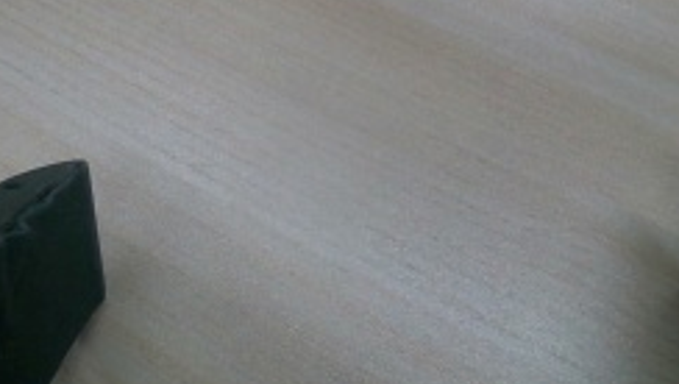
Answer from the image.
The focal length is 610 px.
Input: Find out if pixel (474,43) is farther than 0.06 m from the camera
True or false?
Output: true
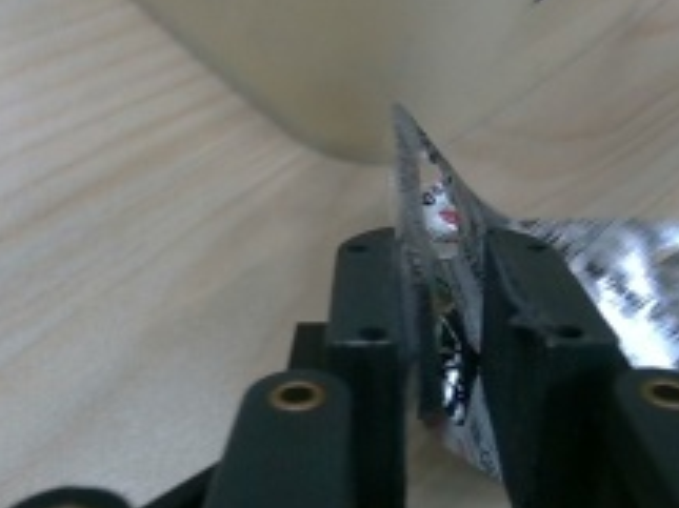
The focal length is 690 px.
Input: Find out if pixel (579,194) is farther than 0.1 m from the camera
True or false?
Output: true
